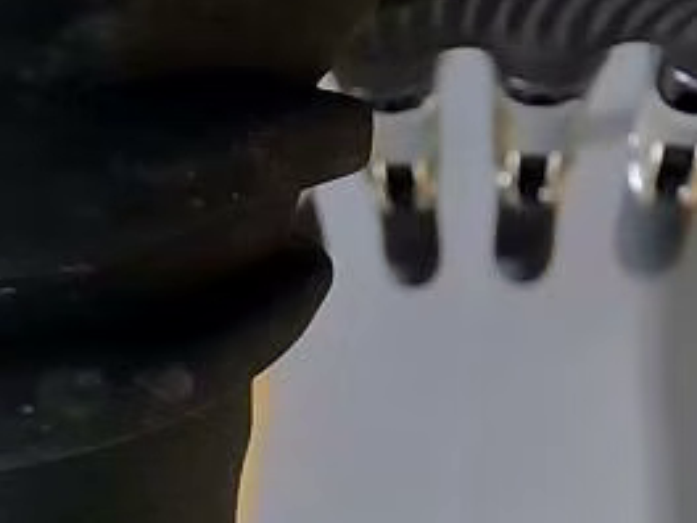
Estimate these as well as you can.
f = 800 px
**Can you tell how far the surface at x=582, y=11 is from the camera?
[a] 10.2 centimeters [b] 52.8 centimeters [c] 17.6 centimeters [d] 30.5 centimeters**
[a]

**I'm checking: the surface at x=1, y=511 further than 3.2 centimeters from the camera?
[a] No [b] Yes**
[b]

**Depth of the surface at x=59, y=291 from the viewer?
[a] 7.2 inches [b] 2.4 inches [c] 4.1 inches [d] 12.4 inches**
[b]

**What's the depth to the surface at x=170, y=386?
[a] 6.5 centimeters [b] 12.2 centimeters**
[a]

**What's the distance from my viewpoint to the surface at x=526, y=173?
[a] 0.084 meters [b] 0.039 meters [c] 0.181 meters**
[c]

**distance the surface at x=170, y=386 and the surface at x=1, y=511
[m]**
0.019 meters

